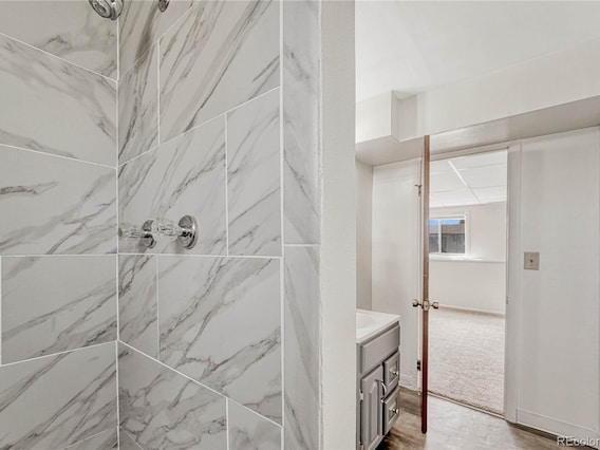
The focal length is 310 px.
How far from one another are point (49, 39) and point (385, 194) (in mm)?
2556

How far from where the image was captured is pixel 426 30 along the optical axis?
5.04 feet

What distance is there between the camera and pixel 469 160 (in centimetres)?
321

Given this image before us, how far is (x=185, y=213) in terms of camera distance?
0.76 m

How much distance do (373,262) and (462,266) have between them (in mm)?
3832

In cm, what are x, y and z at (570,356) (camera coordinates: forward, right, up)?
(209, 175, -85)

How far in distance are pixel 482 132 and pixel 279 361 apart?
220 cm

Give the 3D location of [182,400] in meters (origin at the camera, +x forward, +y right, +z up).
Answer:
(0.77, -0.30, -0.44)

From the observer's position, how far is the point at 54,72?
0.89 m

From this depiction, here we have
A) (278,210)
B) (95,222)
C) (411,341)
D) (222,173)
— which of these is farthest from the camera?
(411,341)

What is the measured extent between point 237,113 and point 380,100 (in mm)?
1862

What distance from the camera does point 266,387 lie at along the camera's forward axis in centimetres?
57

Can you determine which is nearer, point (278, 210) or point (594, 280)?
point (278, 210)

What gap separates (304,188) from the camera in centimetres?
54

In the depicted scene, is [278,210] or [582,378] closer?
[278,210]

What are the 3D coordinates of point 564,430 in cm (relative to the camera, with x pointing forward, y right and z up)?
(209, 171, -133)

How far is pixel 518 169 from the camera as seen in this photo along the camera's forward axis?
2335mm

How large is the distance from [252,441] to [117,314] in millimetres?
676

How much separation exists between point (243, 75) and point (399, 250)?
8.02ft

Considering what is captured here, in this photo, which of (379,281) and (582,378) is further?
(379,281)

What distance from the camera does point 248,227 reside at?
0.62 metres

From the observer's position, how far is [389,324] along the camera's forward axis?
185 centimetres

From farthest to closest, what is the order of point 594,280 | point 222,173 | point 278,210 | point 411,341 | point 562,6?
point 411,341 → point 594,280 → point 562,6 → point 222,173 → point 278,210
